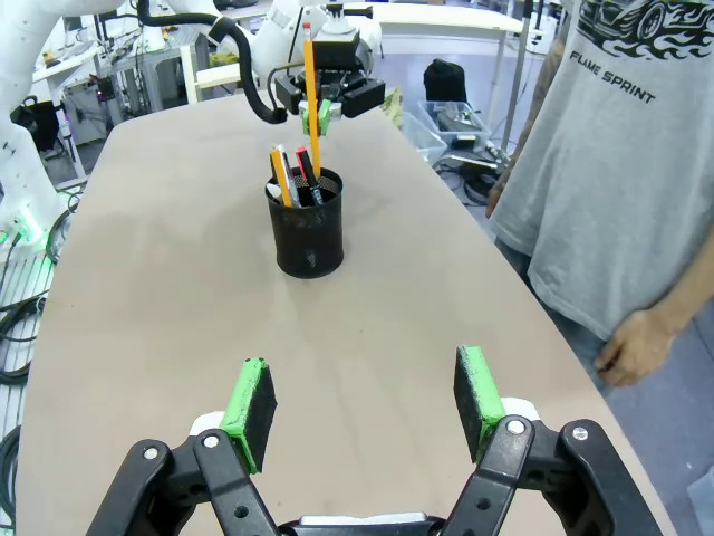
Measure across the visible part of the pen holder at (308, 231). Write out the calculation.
Real size: about 11.0 cm
Opposite edges: (303, 179), (305, 278)
Size in the image = sqrt((305 - 303)^2 + (278 - 179)^2) = 99 px
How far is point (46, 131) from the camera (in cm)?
179.9
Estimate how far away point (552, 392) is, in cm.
34.8
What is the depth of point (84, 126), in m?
2.460
